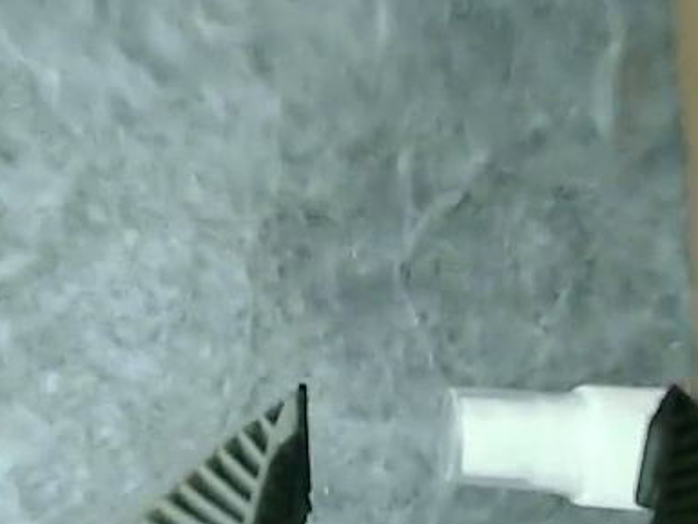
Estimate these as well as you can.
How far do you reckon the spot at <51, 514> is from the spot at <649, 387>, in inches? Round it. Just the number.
5
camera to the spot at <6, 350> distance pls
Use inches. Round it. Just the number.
6
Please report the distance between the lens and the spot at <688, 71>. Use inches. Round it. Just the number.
6
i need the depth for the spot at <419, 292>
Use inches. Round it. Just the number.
6
